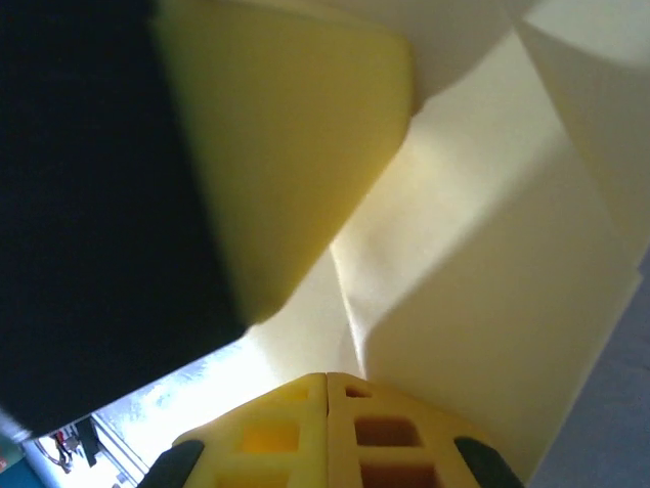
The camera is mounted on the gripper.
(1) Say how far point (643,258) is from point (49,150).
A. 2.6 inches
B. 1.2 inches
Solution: A
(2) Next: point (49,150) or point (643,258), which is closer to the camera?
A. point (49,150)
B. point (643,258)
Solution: A
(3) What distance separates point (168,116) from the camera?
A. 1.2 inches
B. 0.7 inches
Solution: A
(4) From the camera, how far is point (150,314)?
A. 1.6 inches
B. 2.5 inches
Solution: A
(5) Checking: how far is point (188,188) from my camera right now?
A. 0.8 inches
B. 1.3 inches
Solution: B
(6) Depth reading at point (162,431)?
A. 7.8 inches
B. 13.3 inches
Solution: A
